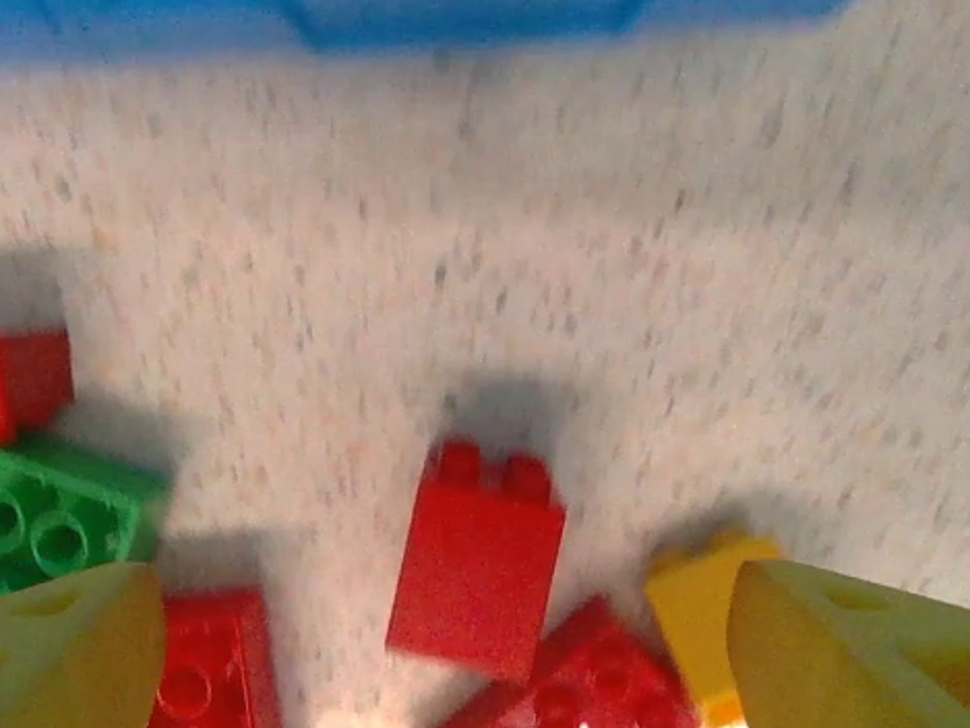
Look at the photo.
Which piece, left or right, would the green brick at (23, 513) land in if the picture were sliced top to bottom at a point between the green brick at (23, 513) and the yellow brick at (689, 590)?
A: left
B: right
A
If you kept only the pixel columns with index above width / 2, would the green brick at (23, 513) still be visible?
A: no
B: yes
A
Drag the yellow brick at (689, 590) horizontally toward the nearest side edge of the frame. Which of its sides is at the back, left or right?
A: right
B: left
B
